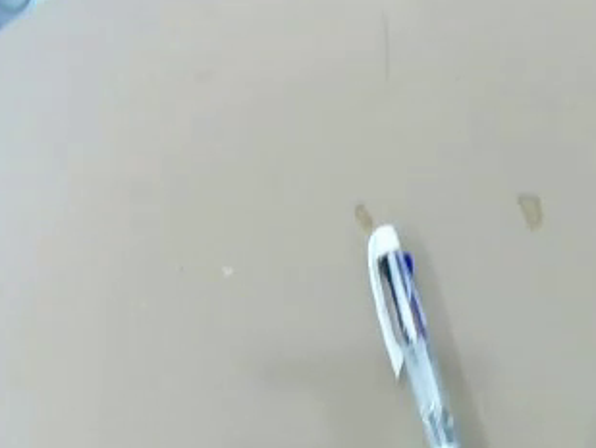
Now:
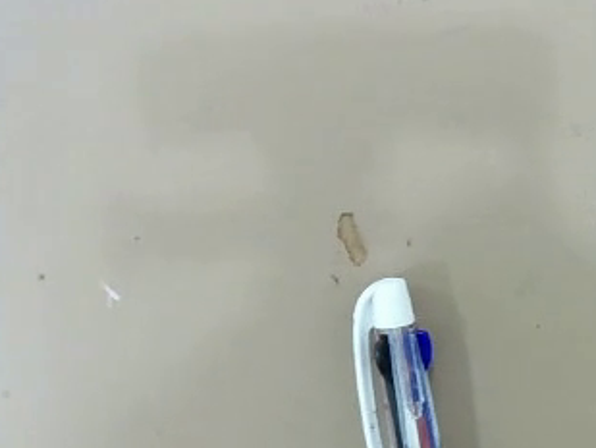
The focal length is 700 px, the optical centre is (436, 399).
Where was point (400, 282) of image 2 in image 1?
[391, 227]
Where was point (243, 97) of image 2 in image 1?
[300, 153]
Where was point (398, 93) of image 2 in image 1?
[380, 140]
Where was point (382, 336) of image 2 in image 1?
[383, 257]
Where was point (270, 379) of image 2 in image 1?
[323, 303]
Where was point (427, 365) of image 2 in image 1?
[411, 271]
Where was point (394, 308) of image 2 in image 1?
[388, 241]
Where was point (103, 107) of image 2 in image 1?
[221, 166]
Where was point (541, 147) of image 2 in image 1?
[456, 154]
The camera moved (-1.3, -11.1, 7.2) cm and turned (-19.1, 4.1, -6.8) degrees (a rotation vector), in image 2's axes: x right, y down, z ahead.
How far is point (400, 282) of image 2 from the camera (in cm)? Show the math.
In image 1: (391, 227)
Lens distortion: small
Corrected for the turn = (391, 227) rotated by (19.1, -4.1, 6.8) degrees = (369, -64)
Disparity in y = -64 - 282 = -346 px
Pixels from centre = -64 - 399 = -463 px
Depth = (focal length * move down - pixels from centre * move ahead) / disparity = (700 * (-11.1) - (-463) * 7.2) / (-346) = (-7770 - (-3333.6)) / (-346) = -4436.4 / (-346) = 12.8 cm
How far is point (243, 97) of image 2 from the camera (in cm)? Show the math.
In image 1: (300, 153)
Lens distortion: too large to triangulate
Depth by eye ≈ 12.2 cm
